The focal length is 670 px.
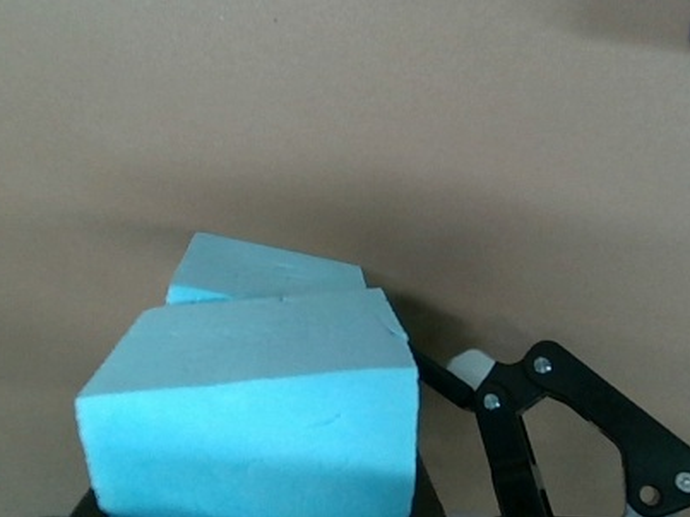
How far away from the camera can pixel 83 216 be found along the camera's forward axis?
0.778ft

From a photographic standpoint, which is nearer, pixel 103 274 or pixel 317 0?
pixel 317 0

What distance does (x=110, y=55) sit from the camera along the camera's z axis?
0.222 meters

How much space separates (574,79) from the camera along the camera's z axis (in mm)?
233

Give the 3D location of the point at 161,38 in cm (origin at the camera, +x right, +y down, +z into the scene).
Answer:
(-6.3, -7.6, 22.1)

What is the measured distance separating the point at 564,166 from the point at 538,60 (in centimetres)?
3.9

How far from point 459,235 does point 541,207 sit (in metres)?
0.031

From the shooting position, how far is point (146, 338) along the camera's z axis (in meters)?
0.147

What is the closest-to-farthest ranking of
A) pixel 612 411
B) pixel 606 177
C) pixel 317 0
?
pixel 612 411
pixel 317 0
pixel 606 177

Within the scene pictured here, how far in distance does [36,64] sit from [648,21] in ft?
0.695

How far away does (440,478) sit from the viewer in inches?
10.93

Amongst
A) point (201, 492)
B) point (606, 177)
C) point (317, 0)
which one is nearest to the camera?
point (201, 492)

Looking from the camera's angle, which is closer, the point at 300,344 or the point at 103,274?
the point at 300,344

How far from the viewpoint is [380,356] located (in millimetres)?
127

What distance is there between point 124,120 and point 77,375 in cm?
10.1

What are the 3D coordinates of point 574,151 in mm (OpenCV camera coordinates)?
(82, -39, 240)

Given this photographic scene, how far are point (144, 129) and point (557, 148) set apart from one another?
0.483ft

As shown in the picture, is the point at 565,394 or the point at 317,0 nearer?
the point at 565,394

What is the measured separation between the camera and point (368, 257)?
0.248m

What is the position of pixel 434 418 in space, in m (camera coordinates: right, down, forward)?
(0.035, 0.063, 0.269)

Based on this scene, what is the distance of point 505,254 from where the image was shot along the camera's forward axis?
25.0 cm

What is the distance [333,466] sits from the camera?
12.3 cm

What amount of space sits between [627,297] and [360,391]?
0.565ft
